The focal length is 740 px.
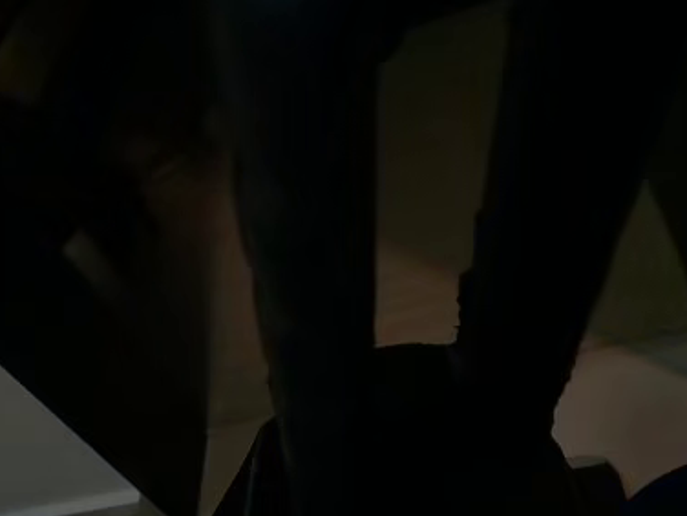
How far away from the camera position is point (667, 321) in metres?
0.983

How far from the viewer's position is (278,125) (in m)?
0.046

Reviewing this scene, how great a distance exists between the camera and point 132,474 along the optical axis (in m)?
0.911

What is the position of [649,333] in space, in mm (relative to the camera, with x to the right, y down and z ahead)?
(401, 100, 976)

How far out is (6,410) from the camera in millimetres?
821

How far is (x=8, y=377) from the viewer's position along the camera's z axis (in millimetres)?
784

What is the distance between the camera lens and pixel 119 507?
959 millimetres

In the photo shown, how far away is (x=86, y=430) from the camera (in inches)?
33.37

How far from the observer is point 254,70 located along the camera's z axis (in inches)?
1.75

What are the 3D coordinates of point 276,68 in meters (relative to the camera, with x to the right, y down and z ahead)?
(-0.004, -0.011, 0.045)

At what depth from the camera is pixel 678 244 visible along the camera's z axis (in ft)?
3.331
